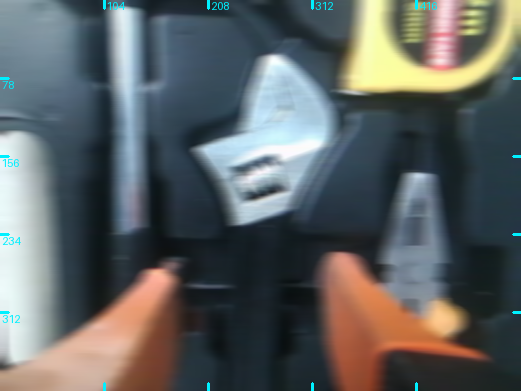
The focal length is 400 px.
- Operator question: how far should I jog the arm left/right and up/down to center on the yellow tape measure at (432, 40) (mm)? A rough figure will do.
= right: 58, then up: 68
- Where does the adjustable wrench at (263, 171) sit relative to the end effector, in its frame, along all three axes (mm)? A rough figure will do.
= right: 3, then up: 25, then forward: 33
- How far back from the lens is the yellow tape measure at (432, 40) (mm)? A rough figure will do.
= 134
